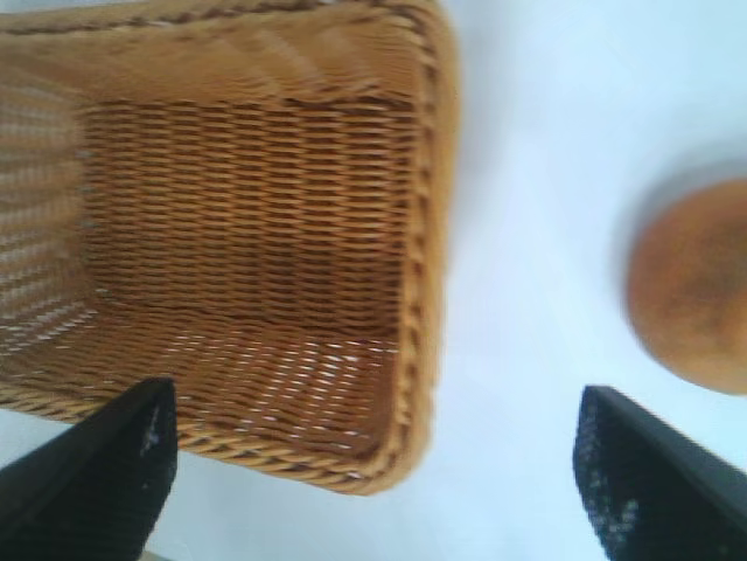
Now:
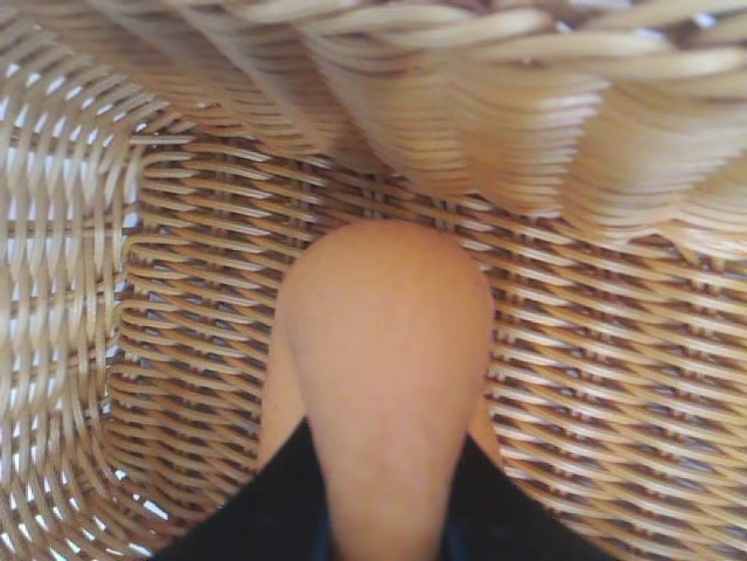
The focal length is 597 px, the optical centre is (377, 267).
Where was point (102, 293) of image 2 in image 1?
[59, 194]
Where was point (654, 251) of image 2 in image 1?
[282, 104]
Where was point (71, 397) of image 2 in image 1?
[57, 250]
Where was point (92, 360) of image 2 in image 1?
[63, 230]
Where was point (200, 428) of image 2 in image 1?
[119, 252]
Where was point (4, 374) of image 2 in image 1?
[17, 237]
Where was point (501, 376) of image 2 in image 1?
[241, 185]
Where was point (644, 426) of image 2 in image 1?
[308, 193]
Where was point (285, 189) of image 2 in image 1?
[126, 116]
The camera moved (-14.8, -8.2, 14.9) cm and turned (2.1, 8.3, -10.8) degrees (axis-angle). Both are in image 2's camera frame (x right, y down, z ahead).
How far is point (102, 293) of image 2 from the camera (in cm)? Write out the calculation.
Match in image 1: (59, 194)
Lens distortion: small
Corrected for the turn = (59, 194) rotated by (-2.1, -8.3, 10.8) degrees = (-39, 138)
Shift in y = 138 − 293 = -155 px
Pixels from centre = 138 − 267 = -129 px
Depth = (focal length × move down − pixels from centre × move ahead) ÷ shift = (597 × (-8.2) − (-129) × 14.9) ÷ (-155) = (-4895.4 − (-1922.1)) ÷ (-155) = -2973.3 ÷ (-155) = 19.2 cm
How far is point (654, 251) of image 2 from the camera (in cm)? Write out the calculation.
Match in image 1: (282, 104)
Lens distortion: small
Corrected for the turn = (282, 104) rotated by (-2.1, -8.3, 10.8) degrees = (224, 99)
Shift in x = 224 − 654 = -430 px
Pixels from centre = 224 − 377 = -153 px
Depth = (focal length × move right − pixels from centre × move ahead) ÷ shift = (597 × (-14.8) − (-153) × 14.9) ÷ (-430) = (-8835.6 − (-2279.7)) ÷ (-430) = -6555.9 ÷ (-430) = 15.2 cm
